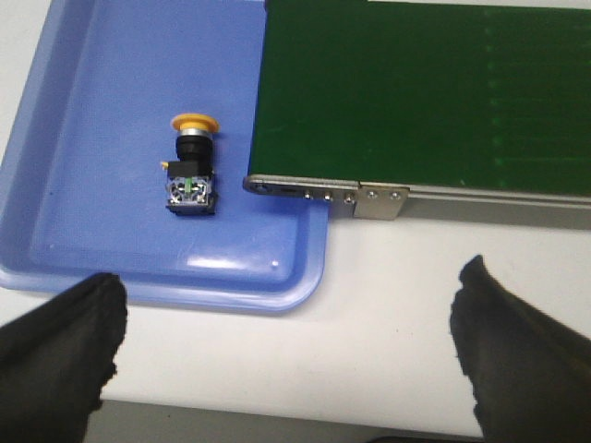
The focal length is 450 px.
> In the wrist camera's image, what's the vertical gap between the blue tray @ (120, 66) and the gripper's pointing direction?
up 4.2 cm
> How far left or right should I steer the arm to line up with the blue tray?
left 15.1 cm
> How far must I push the gripper forward so the fingertips line up with the blue tray?
32.9 cm
